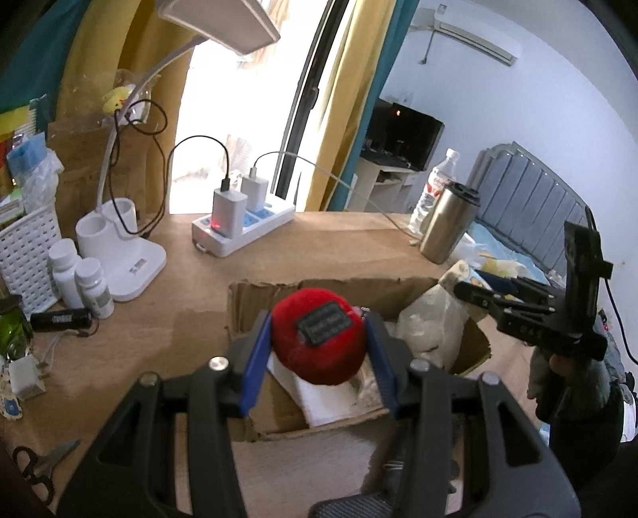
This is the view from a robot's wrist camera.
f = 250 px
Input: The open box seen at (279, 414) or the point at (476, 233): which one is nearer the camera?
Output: the open box seen at (279, 414)
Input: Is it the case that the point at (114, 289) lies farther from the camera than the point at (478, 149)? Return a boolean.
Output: false
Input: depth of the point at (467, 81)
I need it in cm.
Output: approximately 141.1cm
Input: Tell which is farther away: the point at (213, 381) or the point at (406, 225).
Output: the point at (406, 225)
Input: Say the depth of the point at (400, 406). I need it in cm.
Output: approximately 6.4cm
